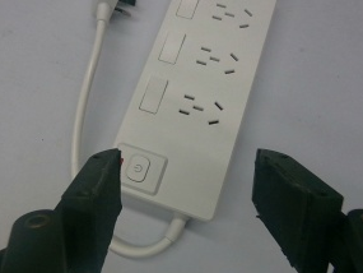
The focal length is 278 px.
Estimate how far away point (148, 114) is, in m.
0.207
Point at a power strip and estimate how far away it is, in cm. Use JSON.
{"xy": [199, 82], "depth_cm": 21.2}
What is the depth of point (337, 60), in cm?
24.2
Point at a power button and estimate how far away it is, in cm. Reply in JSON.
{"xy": [139, 168], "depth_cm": 19.5}
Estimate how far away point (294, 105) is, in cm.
23.3
